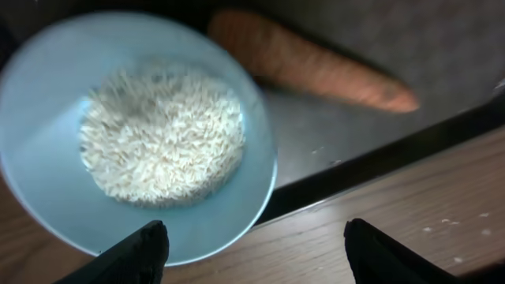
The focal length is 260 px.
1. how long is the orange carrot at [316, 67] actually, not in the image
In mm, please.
125mm.
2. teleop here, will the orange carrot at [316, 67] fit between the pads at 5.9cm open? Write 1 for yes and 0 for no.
1
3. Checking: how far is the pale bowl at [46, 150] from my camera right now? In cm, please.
Approximately 12.6cm.
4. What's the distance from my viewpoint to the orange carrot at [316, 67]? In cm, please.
14.2cm from the camera.
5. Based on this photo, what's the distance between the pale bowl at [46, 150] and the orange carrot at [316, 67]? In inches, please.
5.8in
